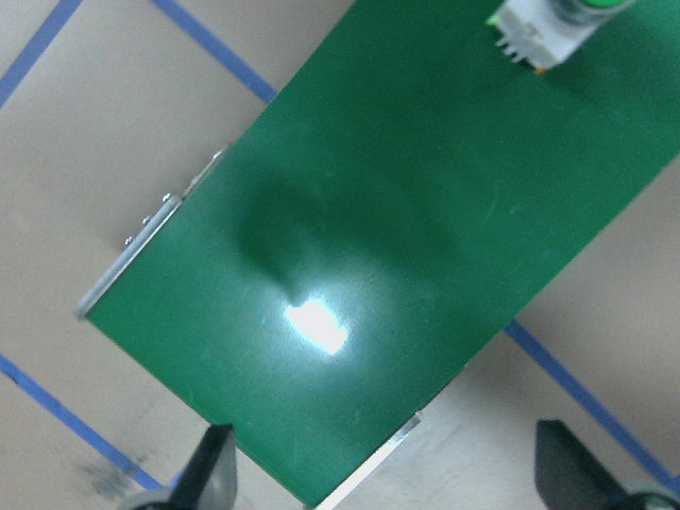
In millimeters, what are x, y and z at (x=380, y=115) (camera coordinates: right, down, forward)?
(15, -59, 214)

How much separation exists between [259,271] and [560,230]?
0.137 m

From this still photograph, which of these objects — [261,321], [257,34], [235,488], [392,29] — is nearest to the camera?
[235,488]

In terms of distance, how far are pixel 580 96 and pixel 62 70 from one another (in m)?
0.278

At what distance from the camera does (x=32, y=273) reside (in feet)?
0.999

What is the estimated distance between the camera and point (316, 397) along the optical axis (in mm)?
235

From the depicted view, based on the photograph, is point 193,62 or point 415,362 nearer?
point 415,362

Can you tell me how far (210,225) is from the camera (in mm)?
222

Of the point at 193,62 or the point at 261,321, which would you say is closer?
the point at 261,321

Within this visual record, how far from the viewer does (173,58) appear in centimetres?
28.2

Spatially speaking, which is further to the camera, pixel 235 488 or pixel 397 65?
pixel 397 65

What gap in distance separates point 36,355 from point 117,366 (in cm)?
5.2

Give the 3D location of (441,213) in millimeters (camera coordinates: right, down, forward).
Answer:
(43, -17, 220)

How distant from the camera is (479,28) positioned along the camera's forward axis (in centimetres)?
20.7

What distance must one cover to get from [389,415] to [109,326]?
0.456 feet

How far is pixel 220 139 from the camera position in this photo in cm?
29.0

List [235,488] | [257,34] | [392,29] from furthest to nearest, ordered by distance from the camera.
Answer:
[257,34] → [392,29] → [235,488]

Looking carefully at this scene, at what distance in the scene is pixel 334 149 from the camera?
21.6 cm

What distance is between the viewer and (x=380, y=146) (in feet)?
0.708

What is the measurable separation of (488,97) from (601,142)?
0.054 meters

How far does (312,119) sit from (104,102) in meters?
0.149

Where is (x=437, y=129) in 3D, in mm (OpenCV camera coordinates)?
(40, -54, 214)

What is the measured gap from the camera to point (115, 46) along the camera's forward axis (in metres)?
0.281
